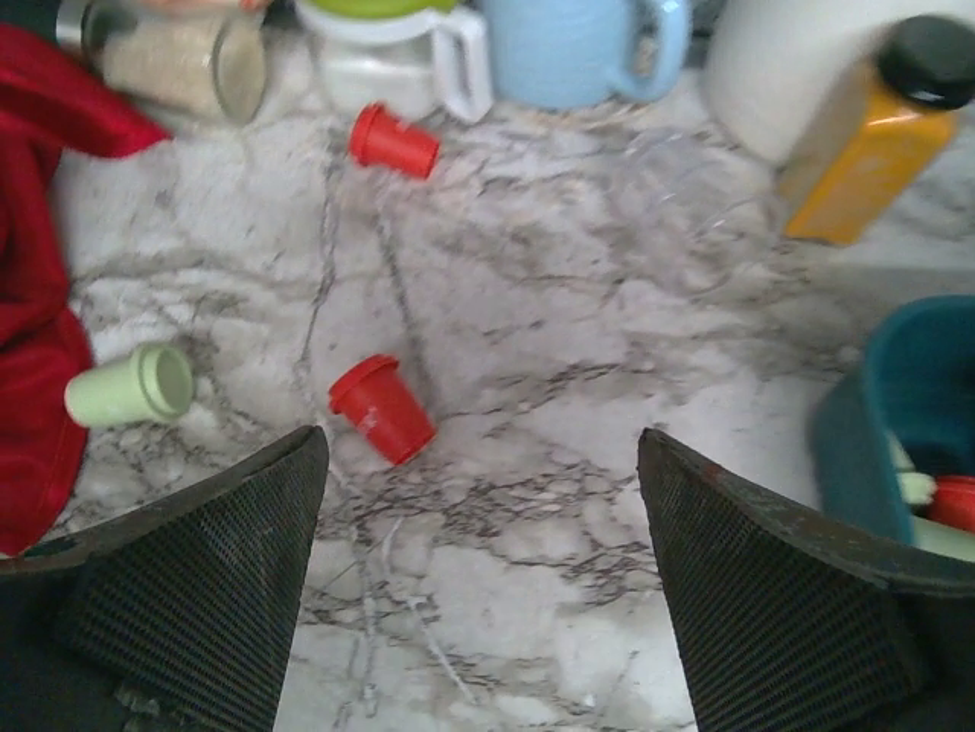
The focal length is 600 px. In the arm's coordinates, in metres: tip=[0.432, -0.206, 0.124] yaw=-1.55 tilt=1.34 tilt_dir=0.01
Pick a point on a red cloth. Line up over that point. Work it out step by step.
Red cloth: at (55, 107)
Going straight down, the gripper lands at: (458, 534)
Offset right in the image ≈ -0.203 m
Offset up in the image ≈ 0.193 m
Image right, in the arm's axes = (cos(yaw), sin(yaw)) = (cos(-1.55), sin(-1.55)) = (0.021, -1.000)
Image up, in the arm's axes = (-sin(yaw), cos(yaw)) = (1.000, 0.021)
Move = offset right * image right + offset up * image up = -0.203 * (0.021, -1.000) + 0.193 * (1.000, 0.021) = (0.189, 0.207) m
New position = tip + move = (0.432, -0.206) + (0.189, 0.207) = (0.621, 0.001) m
Distance to move = sqrt(0.189^2 + 0.207^2) = 0.280 m
Lined up before moving (within 0.02 m)? 0.280 >= 0.02, so no
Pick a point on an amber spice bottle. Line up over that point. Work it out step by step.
Amber spice bottle: at (885, 122)
Going straight down, the gripper lands at: (458, 534)
Offset right in the image ≈ 0.180 m
Offset up in the image ≈ 0.159 m
Image right, in the arm's axes = (cos(yaw), sin(yaw)) = (cos(-1.55), sin(-1.55)) = (0.021, -1.000)
Image up, in the arm's axes = (-sin(yaw), cos(yaw)) = (1.000, 0.021)
Move = offset right * image right + offset up * image up = 0.180 * (0.021, -1.000) + 0.159 * (1.000, 0.021) = (0.163, -0.177) m
New position = tip + move = (0.432, -0.206) + (0.163, -0.177) = (0.595, -0.383) m
Distance to move = sqrt(0.163^2 + (-0.177)^2) = 0.241 m
Lined up before moving (within 0.02 m)? 0.241 >= 0.02, so no
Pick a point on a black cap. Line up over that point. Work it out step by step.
Black cap: at (925, 61)
Going straight down, the gripper lands at: (458, 534)
Offset right in the image ≈ 0.183 m
Offset up in the image ≈ 0.166 m
Image right, in the arm's axes = (cos(yaw), sin(yaw)) = (cos(-1.55), sin(-1.55)) = (0.021, -1.000)
Image up, in the arm's axes = (-sin(yaw), cos(yaw)) = (1.000, 0.021)
Move = offset right * image right + offset up * image up = 0.183 * (0.021, -1.000) + 0.166 * (1.000, 0.021) = (0.170, -0.180) m
New position = tip + move = (0.432, -0.206) + (0.170, -0.180) = (0.602, -0.386) m
Distance to move = sqrt(0.170^2 + (-0.180)^2) = 0.248 m
Lined up before moving (within 0.02 m)? 0.248 >= 0.02, so no
